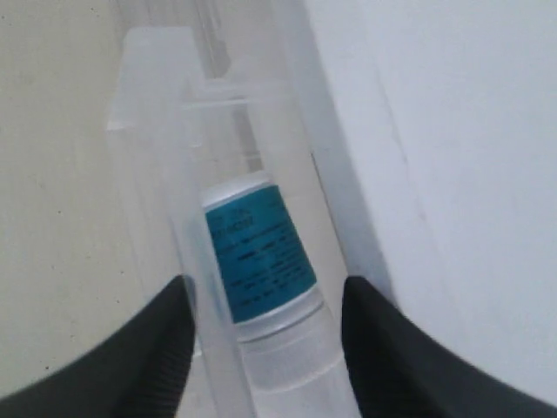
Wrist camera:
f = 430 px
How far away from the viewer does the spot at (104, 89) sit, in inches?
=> 13.3 in
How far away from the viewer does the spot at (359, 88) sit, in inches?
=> 5.0 in
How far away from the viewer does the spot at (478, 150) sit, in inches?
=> 5.7 in
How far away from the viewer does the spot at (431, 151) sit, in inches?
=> 5.3 in
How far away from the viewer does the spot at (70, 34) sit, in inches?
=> 13.3 in
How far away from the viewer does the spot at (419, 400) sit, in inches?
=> 2.7 in
